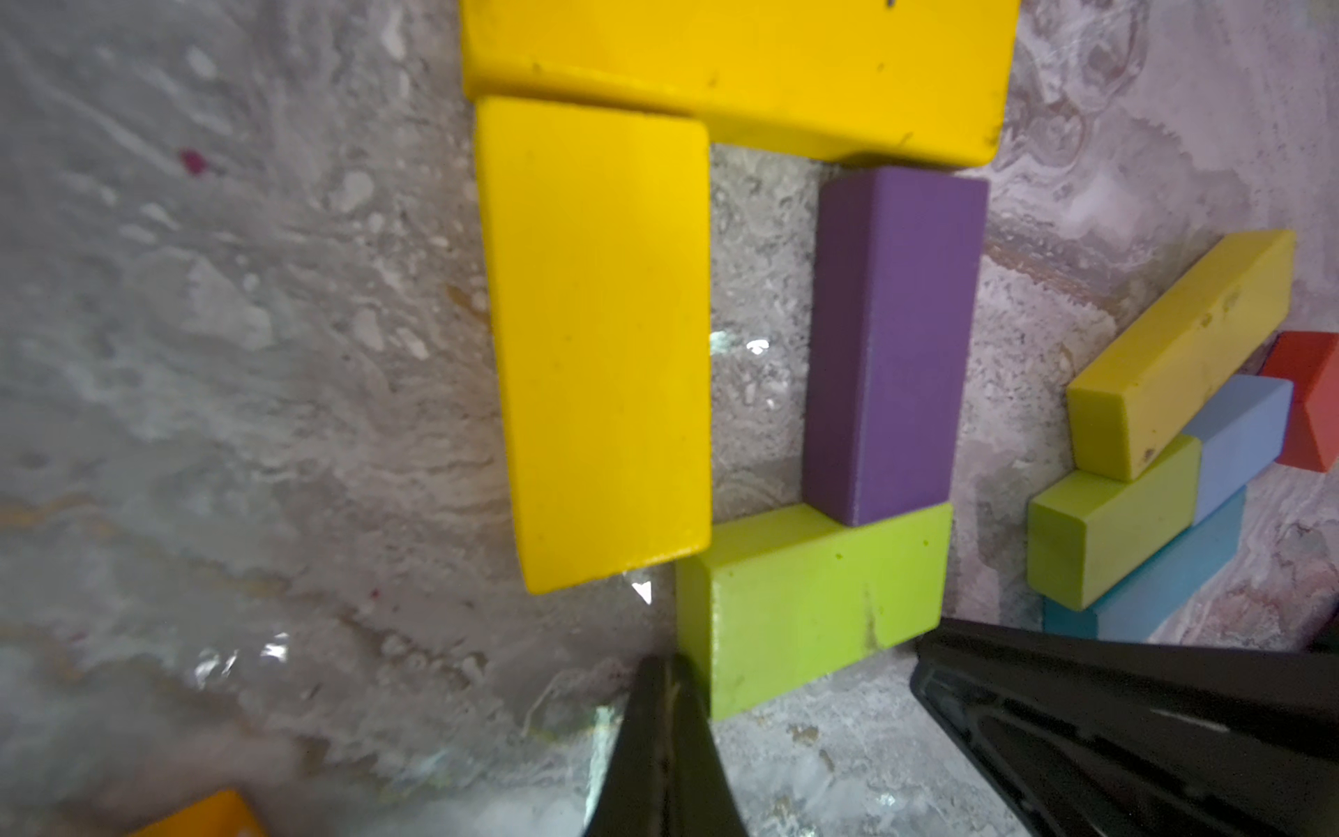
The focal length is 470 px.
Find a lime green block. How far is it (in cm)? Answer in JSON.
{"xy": [802, 594], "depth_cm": 8.8}
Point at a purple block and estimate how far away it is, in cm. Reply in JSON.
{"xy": [899, 219], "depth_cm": 8.0}
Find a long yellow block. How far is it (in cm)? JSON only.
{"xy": [593, 178], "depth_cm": 5.9}
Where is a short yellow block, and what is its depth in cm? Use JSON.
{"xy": [839, 79], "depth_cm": 7.0}
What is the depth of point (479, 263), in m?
0.069
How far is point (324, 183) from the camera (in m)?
0.061
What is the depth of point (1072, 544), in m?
0.131
